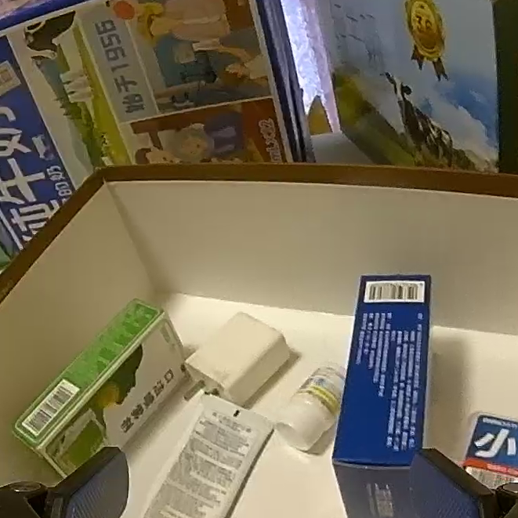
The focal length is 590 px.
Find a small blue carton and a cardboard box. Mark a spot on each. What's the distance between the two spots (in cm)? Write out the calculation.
Small blue carton: at (386, 378), depth: about 26.9 cm
Cardboard box: at (164, 56), depth: about 37.5 cm
Difference across the image: about 24.6 cm
Depth difference = 37.5 - 26.9 = 10.6 cm
Straight-line distance = sqrt(difference across the image^2 + depth difference^2) = sqrt(24.6^2 + 10.6^2) = 26.8 cm
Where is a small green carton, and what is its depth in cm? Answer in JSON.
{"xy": [121, 378], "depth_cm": 33.4}
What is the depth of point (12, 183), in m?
0.464
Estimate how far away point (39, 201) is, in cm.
47.6
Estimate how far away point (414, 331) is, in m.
0.285
